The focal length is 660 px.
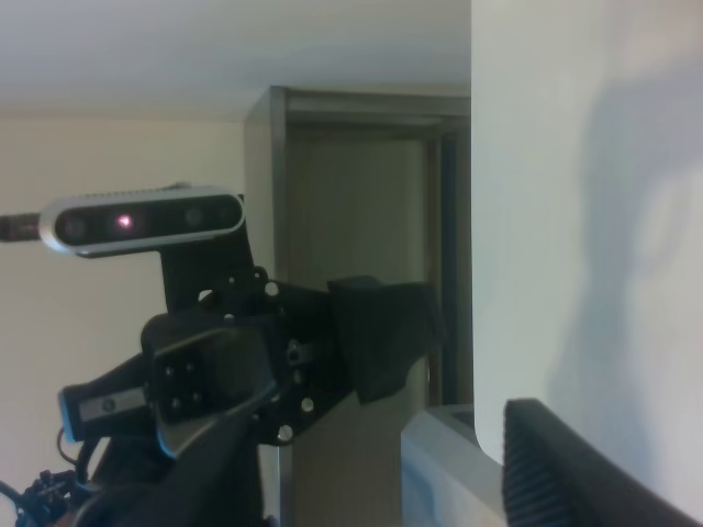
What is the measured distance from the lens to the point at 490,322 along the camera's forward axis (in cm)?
34.5

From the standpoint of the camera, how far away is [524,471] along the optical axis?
10.5cm

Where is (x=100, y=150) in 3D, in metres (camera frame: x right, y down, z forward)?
(-0.289, -0.136, 0.776)

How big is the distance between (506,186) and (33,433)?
661 millimetres

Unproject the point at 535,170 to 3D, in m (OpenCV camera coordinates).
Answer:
(0.085, -0.044, 0.304)

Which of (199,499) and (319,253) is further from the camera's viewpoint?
(319,253)

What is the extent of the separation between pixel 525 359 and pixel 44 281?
60.9 centimetres

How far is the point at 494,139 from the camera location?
1.107 ft

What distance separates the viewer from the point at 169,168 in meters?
0.802

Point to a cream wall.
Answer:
(111, 144)

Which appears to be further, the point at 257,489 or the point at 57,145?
the point at 57,145

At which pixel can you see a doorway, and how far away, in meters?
(352, 220), 0.832 meters

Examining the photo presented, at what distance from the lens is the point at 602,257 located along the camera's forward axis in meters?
0.261

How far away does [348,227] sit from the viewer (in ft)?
2.729

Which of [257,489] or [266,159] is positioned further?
[266,159]

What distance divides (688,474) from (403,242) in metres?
0.649

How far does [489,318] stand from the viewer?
34.6 centimetres

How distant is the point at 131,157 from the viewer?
2.584 ft

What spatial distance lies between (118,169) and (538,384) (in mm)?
624
